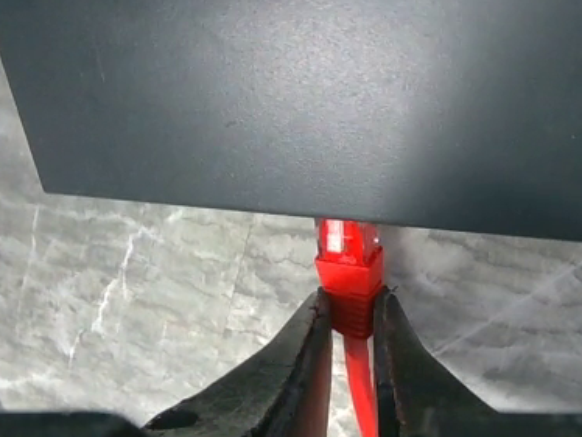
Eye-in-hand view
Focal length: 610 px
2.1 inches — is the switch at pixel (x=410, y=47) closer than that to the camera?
no
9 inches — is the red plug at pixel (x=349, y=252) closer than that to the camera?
yes
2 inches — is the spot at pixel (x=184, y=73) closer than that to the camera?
no
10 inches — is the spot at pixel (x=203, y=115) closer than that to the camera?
yes
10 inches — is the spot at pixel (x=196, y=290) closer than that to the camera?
yes
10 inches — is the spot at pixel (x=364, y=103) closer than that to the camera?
yes
